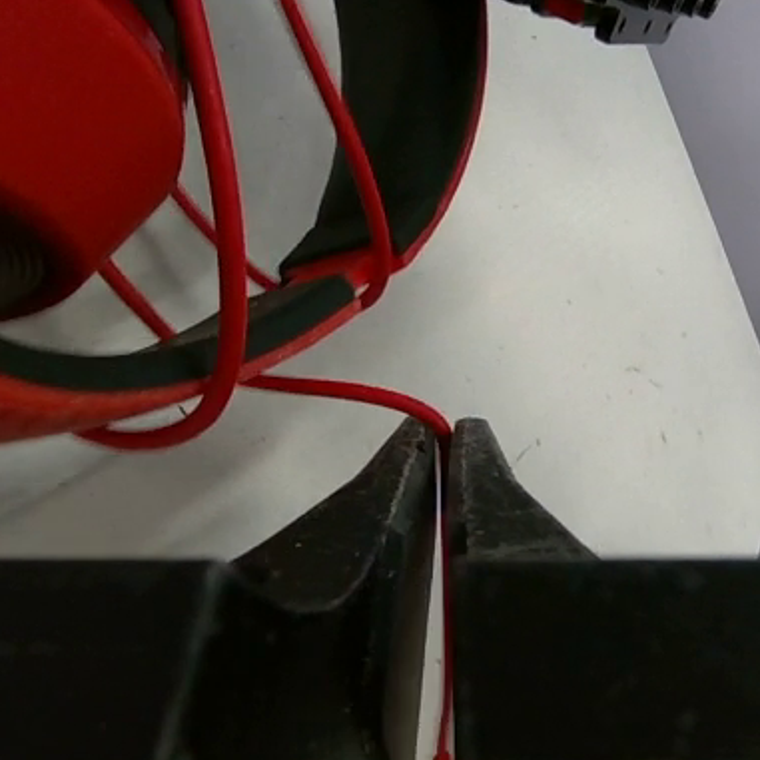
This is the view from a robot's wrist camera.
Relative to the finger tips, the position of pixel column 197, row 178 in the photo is higher.
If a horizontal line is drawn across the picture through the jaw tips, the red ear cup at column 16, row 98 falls above it.
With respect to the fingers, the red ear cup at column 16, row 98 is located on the left.
